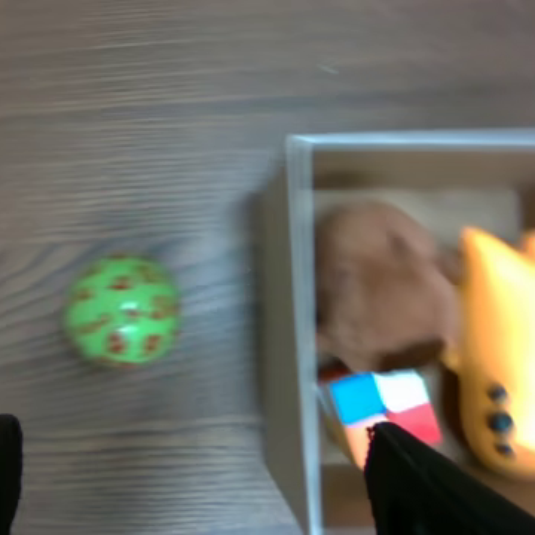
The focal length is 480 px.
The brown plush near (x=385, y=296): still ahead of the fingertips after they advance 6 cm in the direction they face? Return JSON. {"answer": true}
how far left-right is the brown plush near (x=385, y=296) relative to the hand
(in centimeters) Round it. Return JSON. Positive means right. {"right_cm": 8}
